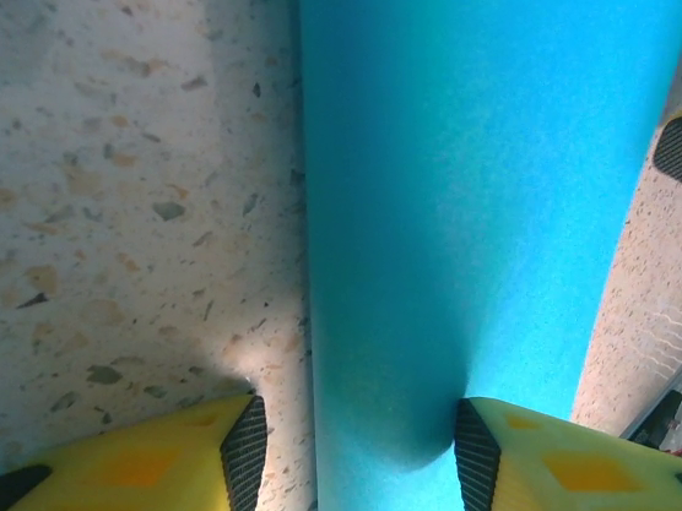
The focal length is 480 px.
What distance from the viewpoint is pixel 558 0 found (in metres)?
0.06

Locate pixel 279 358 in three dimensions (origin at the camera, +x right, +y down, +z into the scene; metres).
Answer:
(-0.012, 0.020, 0.093)

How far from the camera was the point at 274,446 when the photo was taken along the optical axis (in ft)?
0.34

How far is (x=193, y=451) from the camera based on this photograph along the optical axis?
0.224ft

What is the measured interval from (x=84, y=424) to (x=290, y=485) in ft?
0.18

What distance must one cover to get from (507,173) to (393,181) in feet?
0.06

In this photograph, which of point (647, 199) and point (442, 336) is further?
point (647, 199)

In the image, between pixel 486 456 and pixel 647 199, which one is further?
pixel 647 199

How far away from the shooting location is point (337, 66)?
0.06m

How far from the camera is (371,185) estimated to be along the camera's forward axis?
6.9cm

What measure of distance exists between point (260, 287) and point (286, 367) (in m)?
0.02

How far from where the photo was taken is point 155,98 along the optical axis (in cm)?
6.0

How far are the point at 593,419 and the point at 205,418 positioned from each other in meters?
0.28

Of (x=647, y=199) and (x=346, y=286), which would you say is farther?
(x=647, y=199)

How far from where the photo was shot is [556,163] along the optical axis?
7.8 cm

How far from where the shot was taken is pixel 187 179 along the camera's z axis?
67 millimetres

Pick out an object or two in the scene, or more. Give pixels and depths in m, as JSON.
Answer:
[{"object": "paper", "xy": [487, 169], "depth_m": 0.071}]

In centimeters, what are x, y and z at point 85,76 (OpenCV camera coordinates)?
(-2.9, -2.1, 5.5)
